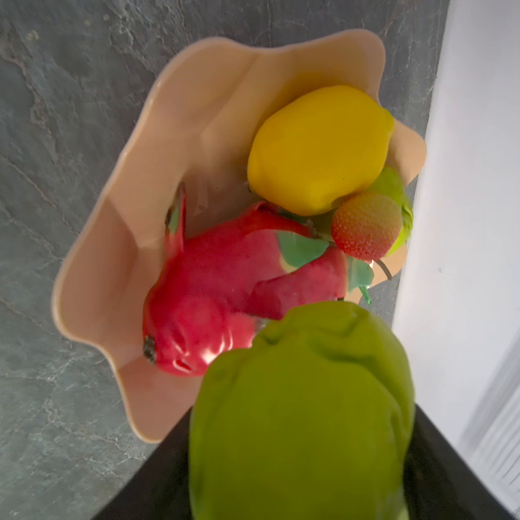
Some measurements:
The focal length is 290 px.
Input: Looking at the yellow fruit located at [319, 147], how wide is it?
Output: 0.054 metres wide.
Input: I'd like the real length of the yellow fruit located at [319, 147], please.
Output: My estimate is 0.086 metres.
Input: Find the depth of the yellow fruit located at [319, 147].
Output: 0.149 metres, roughly.
